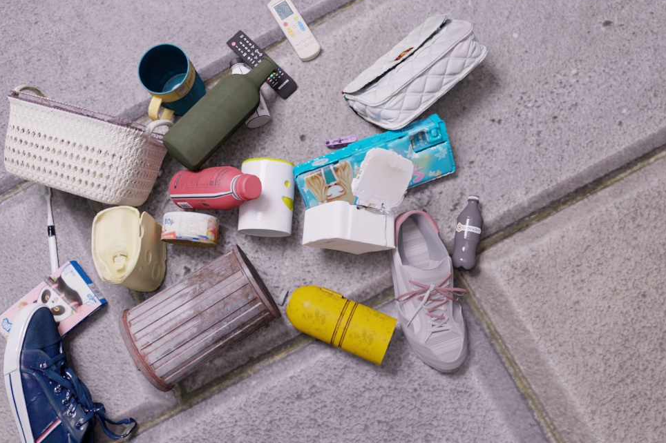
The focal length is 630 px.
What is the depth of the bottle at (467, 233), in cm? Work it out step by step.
Edges: (474, 195), (461, 269)
Actual span across the line of sight: about 10.8 cm
Apparent span = sqrt((474 - 461)^2 + (269 - 195)^2) = 75 px
Distance = focal length * actual span / apparent span = 630 * 10.8 / 75 = 90.7 cm
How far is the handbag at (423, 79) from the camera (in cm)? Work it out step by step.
Edges: (361, 117), (472, 26)
Actual span across the line of sight: about 21.3 cm
Apparent span = sqrt((472 - 361)^2 + (117 - 26)^2) = 144 px
Distance = focal length * actual span / apparent span = 630 * 21.3 / 144 = 93.2 cm
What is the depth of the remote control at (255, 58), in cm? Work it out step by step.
Edges: (232, 36), (292, 93)
Actual span across the line of sight: about 13.5 cm
Apparent span = sqrt((292 - 232)^2 + (93 - 36)^2) = 83 px
Distance = focal length * actual span / apparent span = 630 * 13.5 / 83 = 102.5 cm
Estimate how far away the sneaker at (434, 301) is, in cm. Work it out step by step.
Edges: (419, 210), (439, 371)
Actual span across the line of sight: about 22.5 cm
Apparent span = sqrt((439 - 419)^2 + (371 - 210)^2) = 162 px
Distance = focal length * actual span / apparent span = 630 * 22.5 / 162 = 87.5 cm
